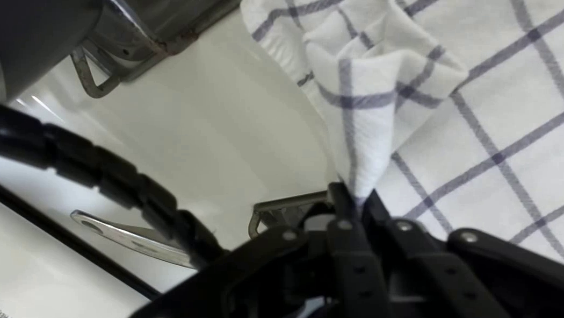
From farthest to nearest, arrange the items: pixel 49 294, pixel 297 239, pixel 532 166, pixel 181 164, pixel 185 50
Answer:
pixel 181 164 → pixel 49 294 → pixel 185 50 → pixel 532 166 → pixel 297 239

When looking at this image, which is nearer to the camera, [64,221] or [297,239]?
[297,239]

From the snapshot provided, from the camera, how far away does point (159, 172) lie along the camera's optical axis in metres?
0.414

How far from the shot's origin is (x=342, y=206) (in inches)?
5.66

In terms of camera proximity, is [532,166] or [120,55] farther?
[120,55]

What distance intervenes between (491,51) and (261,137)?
0.193m

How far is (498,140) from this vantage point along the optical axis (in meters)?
0.191

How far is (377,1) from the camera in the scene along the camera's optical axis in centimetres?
17.8

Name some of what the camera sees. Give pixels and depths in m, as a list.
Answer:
- towel (512, 107): 0.186 m

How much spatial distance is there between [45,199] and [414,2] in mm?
346

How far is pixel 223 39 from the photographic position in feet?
0.882

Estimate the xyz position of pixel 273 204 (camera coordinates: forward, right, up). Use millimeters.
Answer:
(396, -9, -46)

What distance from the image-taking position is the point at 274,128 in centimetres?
32.3

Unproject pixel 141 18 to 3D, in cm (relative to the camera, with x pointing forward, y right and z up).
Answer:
(23.9, -8.5, 8.4)

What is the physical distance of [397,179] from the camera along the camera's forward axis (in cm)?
20.5

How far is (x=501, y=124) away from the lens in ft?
0.619

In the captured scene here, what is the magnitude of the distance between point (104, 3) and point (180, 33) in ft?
0.154
